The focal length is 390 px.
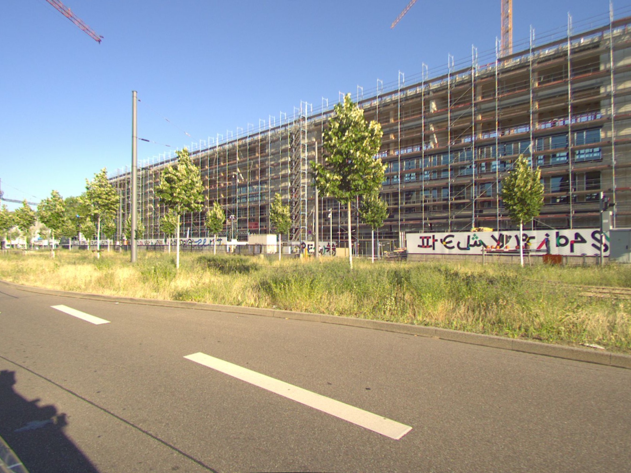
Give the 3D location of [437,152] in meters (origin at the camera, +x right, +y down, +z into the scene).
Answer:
(14.26, -9.57, 46.95)

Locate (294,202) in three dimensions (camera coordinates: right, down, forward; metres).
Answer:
(-3.20, -5.05, 60.29)

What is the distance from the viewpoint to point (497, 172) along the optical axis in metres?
41.1

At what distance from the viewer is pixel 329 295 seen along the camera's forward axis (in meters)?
8.84

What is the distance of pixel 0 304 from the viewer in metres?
9.14

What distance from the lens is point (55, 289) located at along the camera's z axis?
11138 millimetres

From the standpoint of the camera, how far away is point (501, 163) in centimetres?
4338

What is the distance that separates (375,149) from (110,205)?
68.4ft

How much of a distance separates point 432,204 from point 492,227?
21.8 feet

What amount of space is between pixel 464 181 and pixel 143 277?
38.0 meters

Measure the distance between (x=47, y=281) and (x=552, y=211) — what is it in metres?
41.5

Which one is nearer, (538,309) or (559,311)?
(559,311)

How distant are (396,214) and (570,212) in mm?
18333

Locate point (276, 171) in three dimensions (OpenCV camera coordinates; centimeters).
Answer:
(-654, -1058, 6533)

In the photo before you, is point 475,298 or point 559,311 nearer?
point 559,311

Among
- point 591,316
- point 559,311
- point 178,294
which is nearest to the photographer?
point 559,311

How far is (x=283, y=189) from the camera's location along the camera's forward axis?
64.3 meters

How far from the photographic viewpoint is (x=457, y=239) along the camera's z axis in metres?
38.2

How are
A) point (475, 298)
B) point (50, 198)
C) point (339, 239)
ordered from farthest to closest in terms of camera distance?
point (339, 239)
point (50, 198)
point (475, 298)

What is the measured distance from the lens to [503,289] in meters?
7.90

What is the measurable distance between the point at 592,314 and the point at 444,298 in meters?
2.26

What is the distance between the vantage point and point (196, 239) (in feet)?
225

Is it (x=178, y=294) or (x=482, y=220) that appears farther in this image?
(x=482, y=220)
